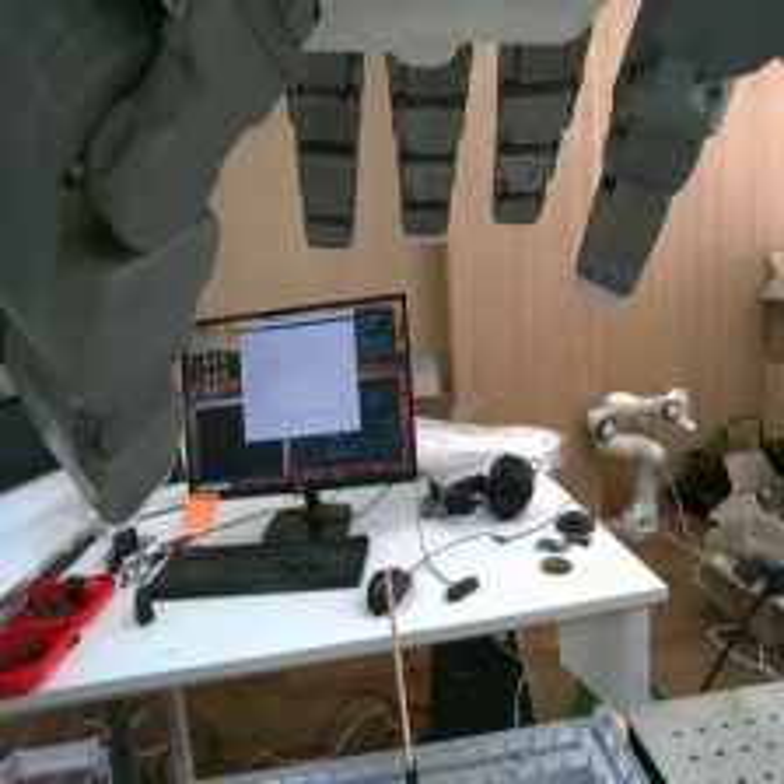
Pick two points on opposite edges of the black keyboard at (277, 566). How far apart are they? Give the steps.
True size ≈ 43.2 cm
Endpoints: (154, 575), (360, 561)
Size in the image = √((360 − 154)² + (575 − 561)²) = 206 px
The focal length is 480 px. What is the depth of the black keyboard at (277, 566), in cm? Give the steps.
Distance = focal length × true size / size in the image = 480 × 43.2 / 206 = 100.7 cm
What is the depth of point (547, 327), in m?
2.66
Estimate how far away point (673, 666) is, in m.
1.78
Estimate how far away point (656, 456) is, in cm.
248.9
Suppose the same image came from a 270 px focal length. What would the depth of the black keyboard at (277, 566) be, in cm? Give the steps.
Distance = focal length × true size / size in the image = 270 × 43.2 / 206 = 56.6 cm
